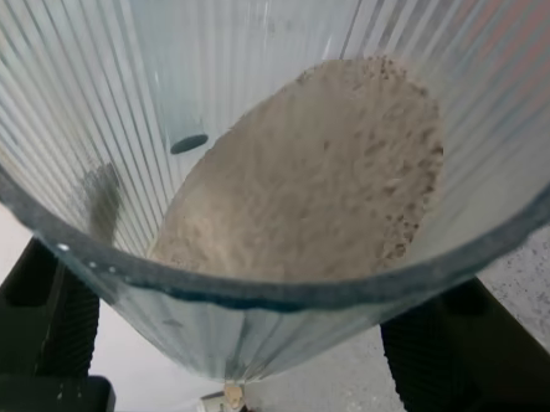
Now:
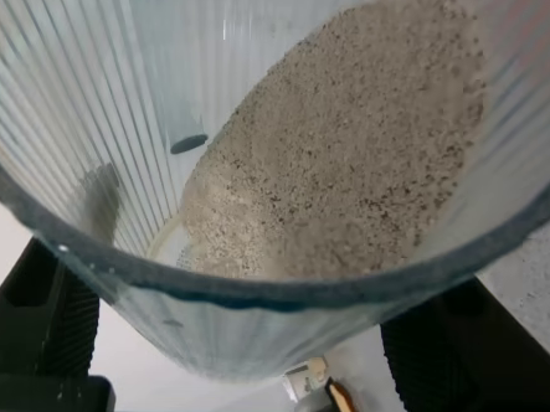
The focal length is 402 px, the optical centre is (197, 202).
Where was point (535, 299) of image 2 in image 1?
hidden
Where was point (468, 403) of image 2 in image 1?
on the gripper
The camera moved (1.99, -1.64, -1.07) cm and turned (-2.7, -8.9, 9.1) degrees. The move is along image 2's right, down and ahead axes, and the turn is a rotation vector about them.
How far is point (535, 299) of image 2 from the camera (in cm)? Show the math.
Same point in image 1: hidden, so can't triangulate
Estimated depth: about 26.0 cm
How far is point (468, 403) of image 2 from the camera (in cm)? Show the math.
Same point in image 1: it moves with the camera, so can't triangulate
Estimated depth: about 6.7 cm
